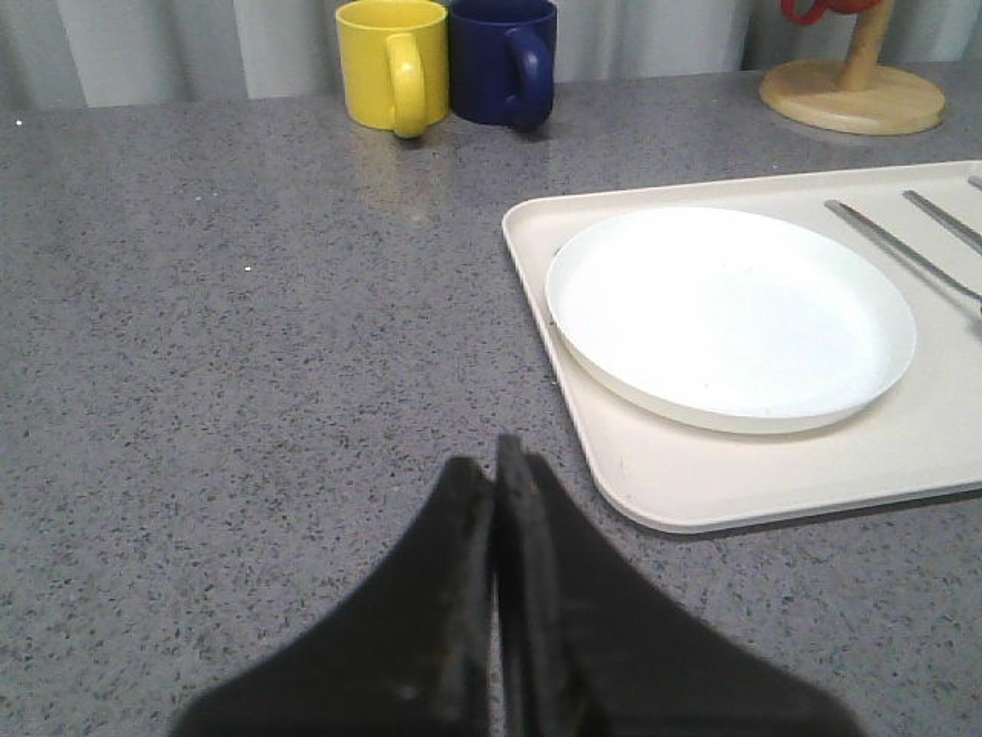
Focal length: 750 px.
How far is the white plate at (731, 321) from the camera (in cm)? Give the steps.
Physical size ≈ 18.2 cm
Edges: (546, 284), (912, 357)
Size in the image = √((912 − 546)² + (357 − 284)²) = 373 px
Distance = focal length × physical size ÷ size in the image = 750 × 18.2 ÷ 373 = 36.6 cm
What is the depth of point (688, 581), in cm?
28.5
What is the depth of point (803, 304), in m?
0.416
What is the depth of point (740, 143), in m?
0.590
